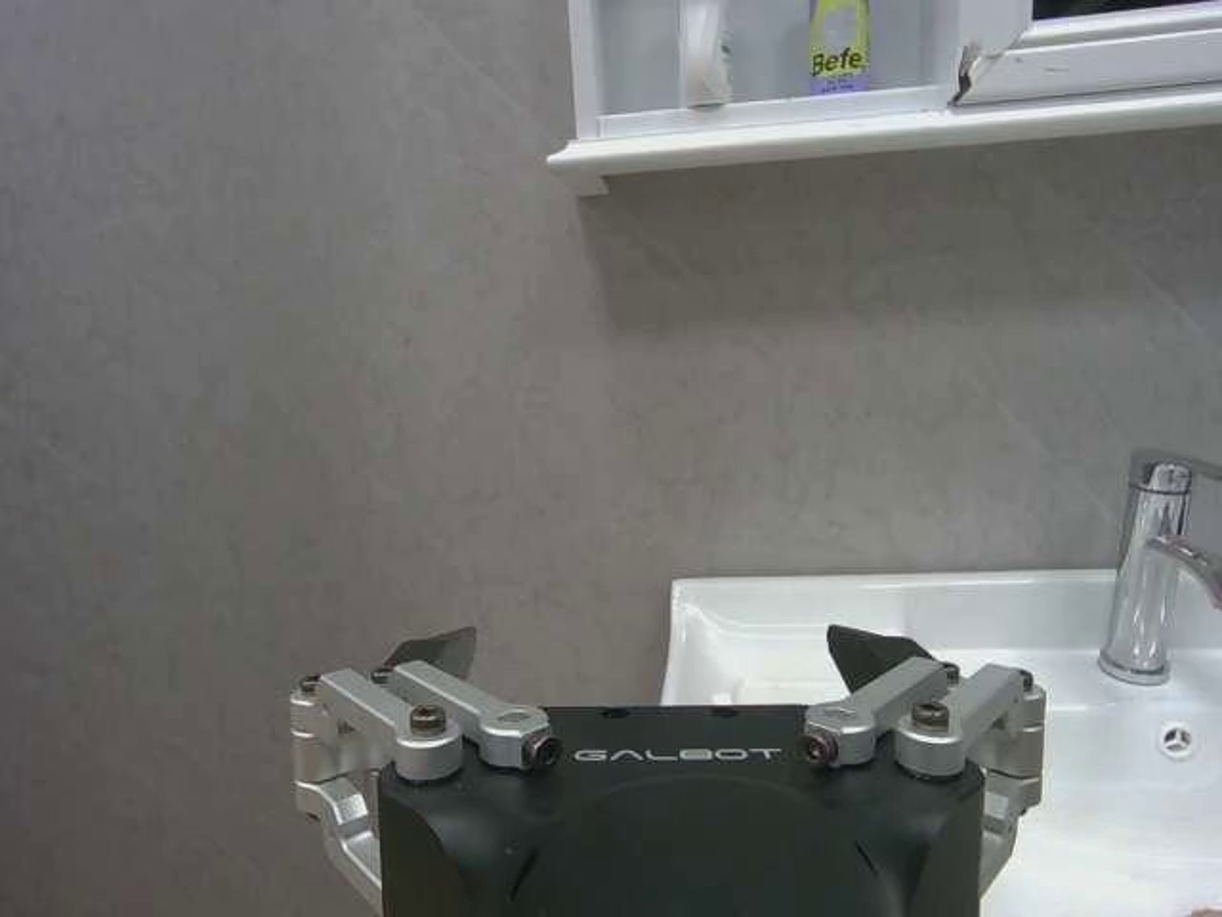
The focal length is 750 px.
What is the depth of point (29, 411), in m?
0.791
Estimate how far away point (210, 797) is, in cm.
87.0
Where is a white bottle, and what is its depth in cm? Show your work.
Location: (701, 75)
Edge pixels: (680, 53), (728, 53)
Size in the image = 728 - 680 = 48 px
Actual size ≈ 3.6 cm
Distance = focal length * actual size / size in the image = 750 * 3.6 / 48 = 56.2 cm
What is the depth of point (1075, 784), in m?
0.593
